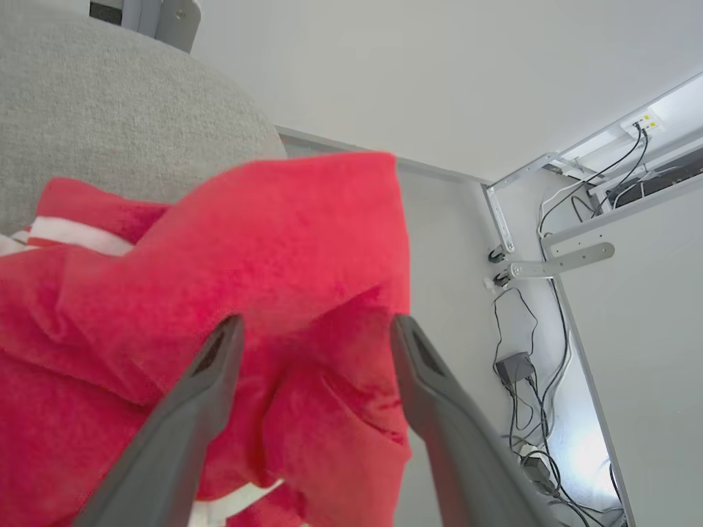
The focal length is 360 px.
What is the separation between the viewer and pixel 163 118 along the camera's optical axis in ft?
0.80

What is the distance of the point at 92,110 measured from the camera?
0.702ft

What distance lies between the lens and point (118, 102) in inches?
8.94

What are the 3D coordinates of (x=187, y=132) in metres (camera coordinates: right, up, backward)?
(-0.120, 0.097, -0.252)

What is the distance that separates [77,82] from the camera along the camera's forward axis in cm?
21.3

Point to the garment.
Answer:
[280, 234]

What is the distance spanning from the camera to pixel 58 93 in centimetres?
20.3

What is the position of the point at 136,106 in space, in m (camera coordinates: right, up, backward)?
(-0.149, 0.110, -0.234)

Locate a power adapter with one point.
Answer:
(518,366)

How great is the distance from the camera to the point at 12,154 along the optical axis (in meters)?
0.17

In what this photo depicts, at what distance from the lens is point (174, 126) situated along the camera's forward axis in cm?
24.6

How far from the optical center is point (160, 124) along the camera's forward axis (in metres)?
0.24
